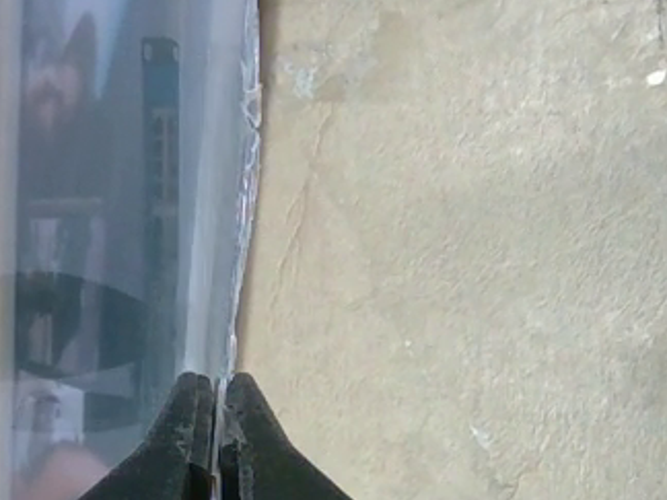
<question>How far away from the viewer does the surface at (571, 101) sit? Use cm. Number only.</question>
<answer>17.9</answer>
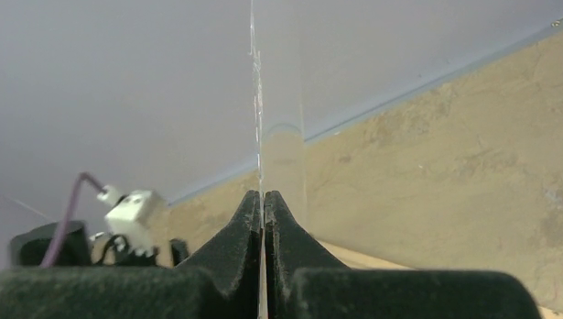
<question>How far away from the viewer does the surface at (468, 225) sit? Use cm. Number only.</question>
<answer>52.9</answer>
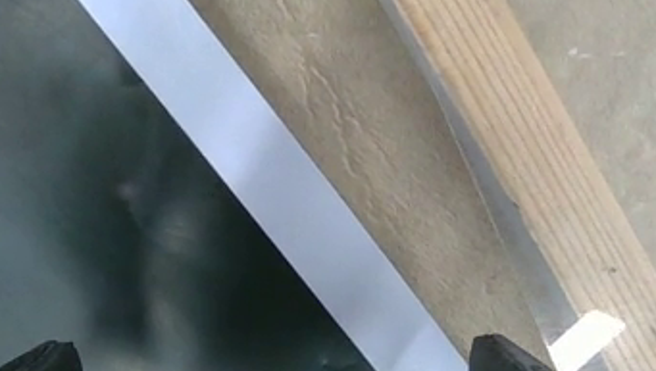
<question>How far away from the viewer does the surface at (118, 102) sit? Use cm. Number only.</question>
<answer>16.3</answer>
